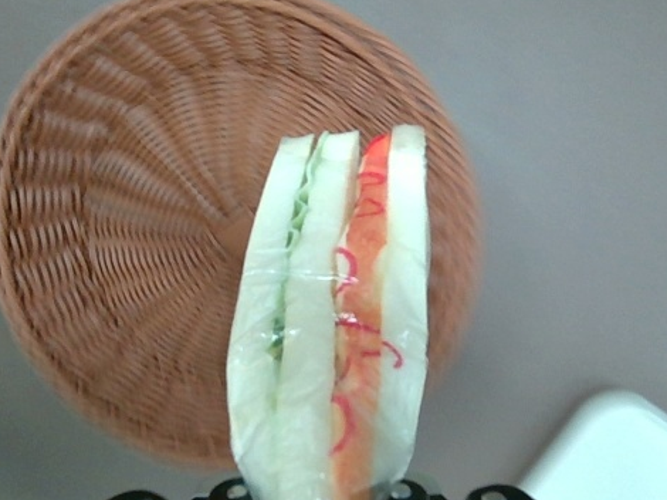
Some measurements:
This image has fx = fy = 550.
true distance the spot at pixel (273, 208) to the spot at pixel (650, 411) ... 36 centimeters
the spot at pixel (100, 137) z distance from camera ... 36 centimeters
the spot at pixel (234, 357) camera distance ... 13 centimeters
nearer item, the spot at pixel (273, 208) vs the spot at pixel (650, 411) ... The spot at pixel (273, 208)
